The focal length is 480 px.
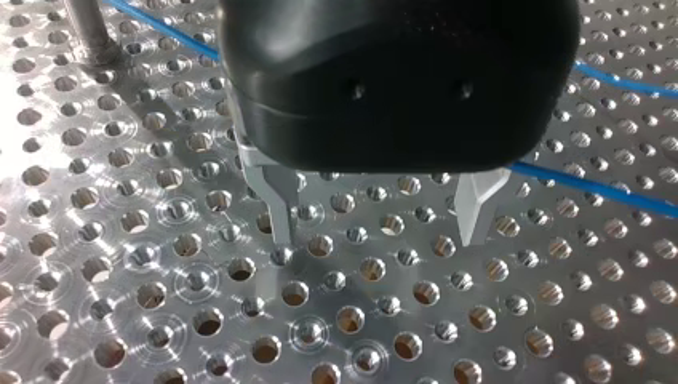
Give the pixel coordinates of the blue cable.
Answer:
(592,186)

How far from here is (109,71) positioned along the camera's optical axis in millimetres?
201

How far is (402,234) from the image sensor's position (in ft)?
0.582

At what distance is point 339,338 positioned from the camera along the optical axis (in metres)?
0.154

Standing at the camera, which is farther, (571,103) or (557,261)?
(571,103)

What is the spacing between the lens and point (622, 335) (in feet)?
0.549

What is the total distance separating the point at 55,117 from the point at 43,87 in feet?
0.057

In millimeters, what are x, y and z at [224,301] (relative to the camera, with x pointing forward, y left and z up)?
(156, 38, -30)

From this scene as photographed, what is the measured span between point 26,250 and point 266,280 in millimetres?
77

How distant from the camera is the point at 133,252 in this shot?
0.161m

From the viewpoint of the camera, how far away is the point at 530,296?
0.171 m

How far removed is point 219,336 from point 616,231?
154 mm

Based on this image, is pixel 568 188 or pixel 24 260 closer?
pixel 24 260

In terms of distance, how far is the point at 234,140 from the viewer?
191mm

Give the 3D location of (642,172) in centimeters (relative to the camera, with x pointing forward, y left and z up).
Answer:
(20.9, -12.8, 1.5)

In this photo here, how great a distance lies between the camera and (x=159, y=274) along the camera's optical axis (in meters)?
0.158

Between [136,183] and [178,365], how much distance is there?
0.068 m

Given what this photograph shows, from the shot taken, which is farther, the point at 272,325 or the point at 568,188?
the point at 568,188
